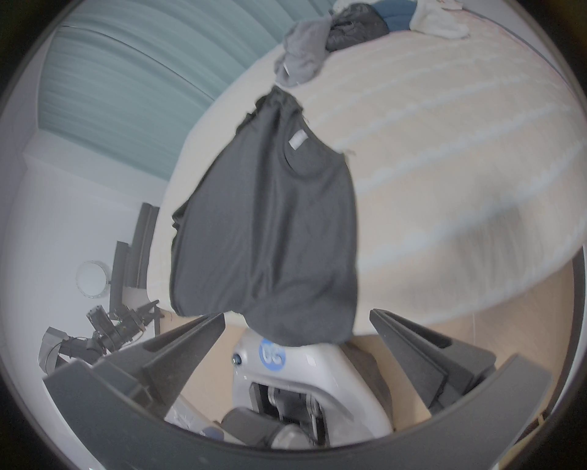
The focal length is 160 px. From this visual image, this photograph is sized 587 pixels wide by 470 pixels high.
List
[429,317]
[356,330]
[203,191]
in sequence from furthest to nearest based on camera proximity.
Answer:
[203,191], [356,330], [429,317]

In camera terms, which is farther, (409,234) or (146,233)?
(146,233)

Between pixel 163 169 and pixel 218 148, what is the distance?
2.294 m

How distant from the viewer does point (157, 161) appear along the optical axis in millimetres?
1667

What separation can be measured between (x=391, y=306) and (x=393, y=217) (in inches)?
3.33

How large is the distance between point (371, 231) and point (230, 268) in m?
0.224

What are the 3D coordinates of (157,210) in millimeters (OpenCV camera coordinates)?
(-2025, -375, 1906)

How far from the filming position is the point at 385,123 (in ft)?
0.518

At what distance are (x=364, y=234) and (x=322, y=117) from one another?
20.4 cm

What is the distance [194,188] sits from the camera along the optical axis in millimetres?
476

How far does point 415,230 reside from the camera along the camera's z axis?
12.3cm

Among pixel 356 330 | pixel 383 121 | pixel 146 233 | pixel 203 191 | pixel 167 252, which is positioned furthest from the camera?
pixel 146 233

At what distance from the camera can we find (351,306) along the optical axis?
141 mm

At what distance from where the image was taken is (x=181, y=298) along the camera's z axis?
0.368m

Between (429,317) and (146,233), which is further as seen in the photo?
(146,233)

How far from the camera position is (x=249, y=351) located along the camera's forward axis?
15.60 inches

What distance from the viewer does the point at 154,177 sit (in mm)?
1928

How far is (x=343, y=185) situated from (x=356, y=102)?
0.499 feet

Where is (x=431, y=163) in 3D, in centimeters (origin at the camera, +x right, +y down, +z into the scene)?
(14.2, -7.3, 12.1)

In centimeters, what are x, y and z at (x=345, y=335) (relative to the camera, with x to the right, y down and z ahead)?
(5.4, 10.3, 14.2)

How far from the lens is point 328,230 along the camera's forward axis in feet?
0.568

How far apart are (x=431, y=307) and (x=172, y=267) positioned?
24.00 inches

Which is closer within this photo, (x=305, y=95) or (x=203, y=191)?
(x=305, y=95)
